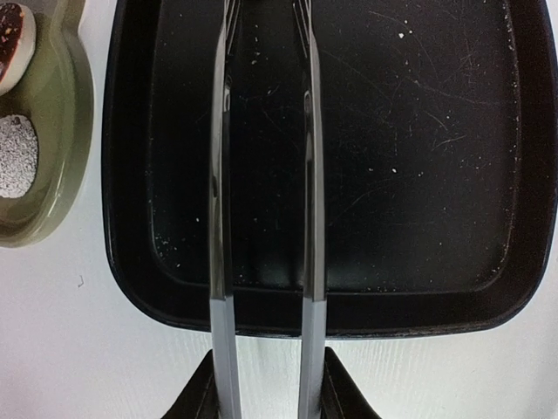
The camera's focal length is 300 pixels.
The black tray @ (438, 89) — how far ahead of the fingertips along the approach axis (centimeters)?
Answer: 8.6
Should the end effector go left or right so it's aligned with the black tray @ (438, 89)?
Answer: right
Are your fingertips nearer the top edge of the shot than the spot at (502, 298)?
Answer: no
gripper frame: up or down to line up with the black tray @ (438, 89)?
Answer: up
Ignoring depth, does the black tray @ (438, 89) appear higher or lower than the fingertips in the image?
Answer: higher
